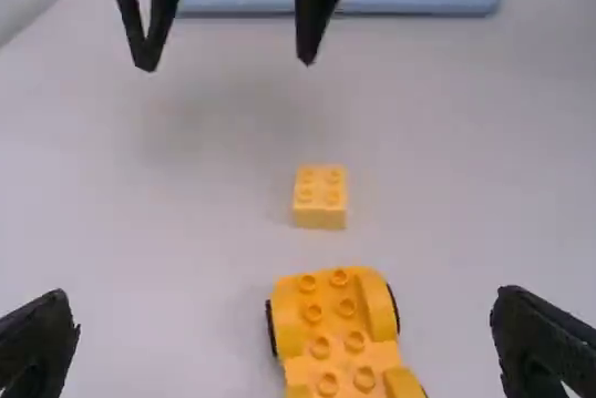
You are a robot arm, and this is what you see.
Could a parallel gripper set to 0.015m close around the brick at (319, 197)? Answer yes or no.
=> No
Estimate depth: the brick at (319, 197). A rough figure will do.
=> 0.26m
